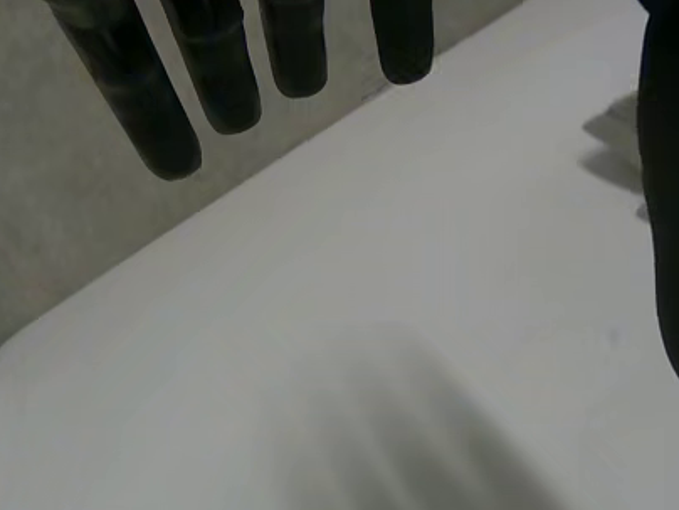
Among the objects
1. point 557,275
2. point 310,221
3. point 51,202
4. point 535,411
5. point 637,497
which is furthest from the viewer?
point 51,202

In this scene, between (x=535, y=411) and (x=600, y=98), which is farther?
(x=600, y=98)

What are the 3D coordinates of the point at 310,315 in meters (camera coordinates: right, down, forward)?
(-0.018, 0.039, 0.426)

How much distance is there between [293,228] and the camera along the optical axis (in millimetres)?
556

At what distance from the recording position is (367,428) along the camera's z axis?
31.2 centimetres

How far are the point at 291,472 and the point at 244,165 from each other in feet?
1.538

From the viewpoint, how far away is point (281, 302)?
46.1cm

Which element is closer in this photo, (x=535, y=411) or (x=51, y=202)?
(x=535, y=411)

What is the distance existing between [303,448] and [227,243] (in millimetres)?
310

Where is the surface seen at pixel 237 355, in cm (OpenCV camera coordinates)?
(-6.5, 6.6, 43.3)

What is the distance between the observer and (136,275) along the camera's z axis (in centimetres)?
66.5

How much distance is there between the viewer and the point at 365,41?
72.7 centimetres

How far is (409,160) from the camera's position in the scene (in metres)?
0.547

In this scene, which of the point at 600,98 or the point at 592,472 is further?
the point at 600,98

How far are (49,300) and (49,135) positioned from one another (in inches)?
6.72

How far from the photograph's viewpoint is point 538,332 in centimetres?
30.1

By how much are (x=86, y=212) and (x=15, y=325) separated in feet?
0.463

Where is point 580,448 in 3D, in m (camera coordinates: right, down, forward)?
(0.092, 0.074, 0.238)

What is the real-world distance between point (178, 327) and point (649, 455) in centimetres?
37.5

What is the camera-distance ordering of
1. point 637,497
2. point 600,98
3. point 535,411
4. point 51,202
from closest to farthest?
point 637,497
point 535,411
point 600,98
point 51,202

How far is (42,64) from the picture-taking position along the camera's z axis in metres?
0.648

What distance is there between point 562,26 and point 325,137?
0.860ft

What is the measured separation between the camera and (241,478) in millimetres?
332
